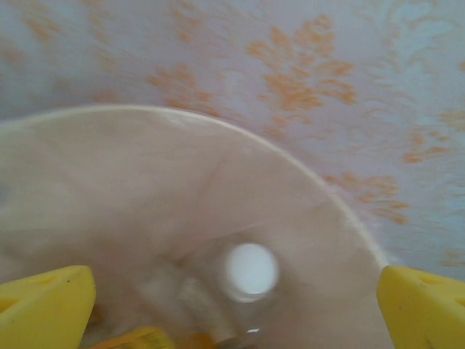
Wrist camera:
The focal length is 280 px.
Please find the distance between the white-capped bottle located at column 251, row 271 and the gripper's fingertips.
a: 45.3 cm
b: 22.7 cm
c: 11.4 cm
c: 11.4 cm

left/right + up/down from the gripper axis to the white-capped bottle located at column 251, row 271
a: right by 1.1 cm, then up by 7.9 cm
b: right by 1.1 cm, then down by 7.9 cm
b: right by 1.1 cm, then down by 7.9 cm

